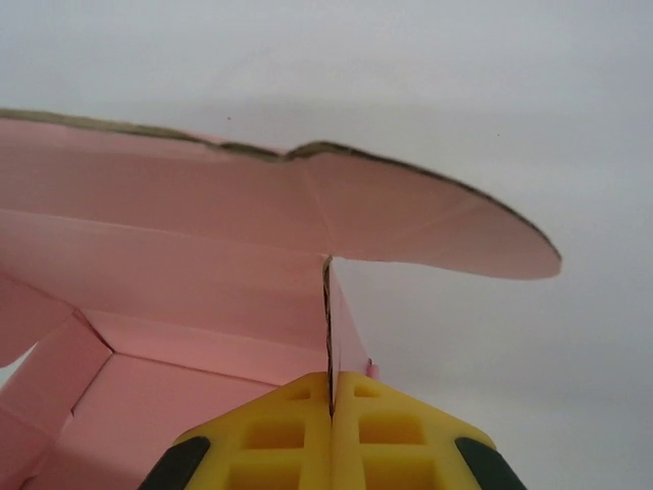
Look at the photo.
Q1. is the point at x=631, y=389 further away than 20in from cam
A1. No

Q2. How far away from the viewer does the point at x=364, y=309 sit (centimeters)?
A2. The point at x=364, y=309 sits about 20.5cm away.

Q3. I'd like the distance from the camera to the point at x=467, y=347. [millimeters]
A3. 190mm or so.

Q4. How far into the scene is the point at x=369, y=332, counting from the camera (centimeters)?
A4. Roughly 20.0cm.

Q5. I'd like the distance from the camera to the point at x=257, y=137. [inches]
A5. Roughly 10.4in from the viewpoint.

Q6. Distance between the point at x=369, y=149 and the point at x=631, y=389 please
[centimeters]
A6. I get 17.7cm.

